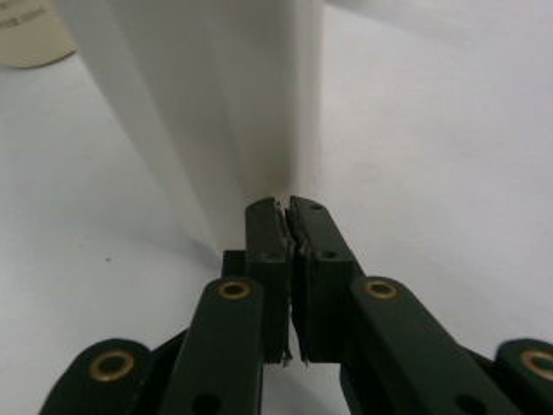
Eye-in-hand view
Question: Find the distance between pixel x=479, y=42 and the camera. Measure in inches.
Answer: 6.9 inches

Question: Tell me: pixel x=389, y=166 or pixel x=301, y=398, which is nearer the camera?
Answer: pixel x=301, y=398

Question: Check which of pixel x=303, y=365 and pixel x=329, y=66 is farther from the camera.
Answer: pixel x=329, y=66

